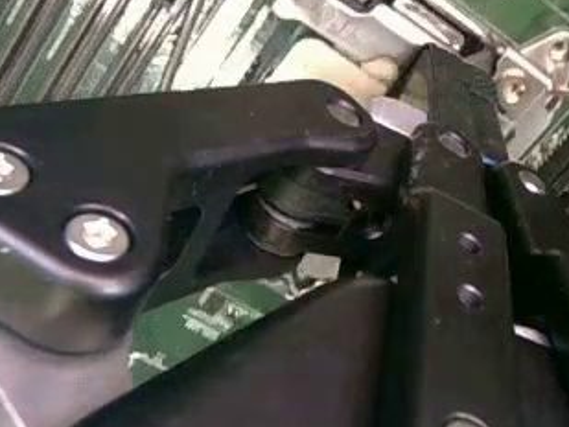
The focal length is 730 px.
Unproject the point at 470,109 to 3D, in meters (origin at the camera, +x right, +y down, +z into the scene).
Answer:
(0.038, -0.021, 0.144)

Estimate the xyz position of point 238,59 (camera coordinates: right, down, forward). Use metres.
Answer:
(-0.010, -0.034, 0.161)

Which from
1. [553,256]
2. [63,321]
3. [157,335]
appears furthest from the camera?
[157,335]

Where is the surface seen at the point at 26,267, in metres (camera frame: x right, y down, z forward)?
(-0.023, 0.005, 0.071)

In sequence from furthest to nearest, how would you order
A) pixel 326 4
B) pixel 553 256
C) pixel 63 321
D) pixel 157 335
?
pixel 157 335, pixel 326 4, pixel 553 256, pixel 63 321

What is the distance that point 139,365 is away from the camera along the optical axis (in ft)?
0.701

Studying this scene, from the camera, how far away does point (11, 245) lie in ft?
0.231

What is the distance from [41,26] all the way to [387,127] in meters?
0.080

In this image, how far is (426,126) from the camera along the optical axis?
0.127 meters

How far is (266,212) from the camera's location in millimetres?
114

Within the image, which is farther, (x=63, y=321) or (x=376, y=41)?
(x=376, y=41)

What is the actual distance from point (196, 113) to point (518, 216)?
0.054 m

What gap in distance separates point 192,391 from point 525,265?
58 millimetres

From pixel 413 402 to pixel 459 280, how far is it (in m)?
0.022

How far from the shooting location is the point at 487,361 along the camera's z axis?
0.076 m

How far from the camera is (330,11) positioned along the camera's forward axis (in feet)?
0.489

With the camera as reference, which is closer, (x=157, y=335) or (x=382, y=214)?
(x=382, y=214)

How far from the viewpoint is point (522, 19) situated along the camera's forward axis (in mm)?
152

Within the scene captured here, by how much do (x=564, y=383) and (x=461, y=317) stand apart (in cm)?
1.9

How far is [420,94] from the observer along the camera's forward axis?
14.6cm

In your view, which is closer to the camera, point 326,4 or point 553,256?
point 553,256

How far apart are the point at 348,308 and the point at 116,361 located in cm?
2.6

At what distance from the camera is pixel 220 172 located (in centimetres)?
9.6
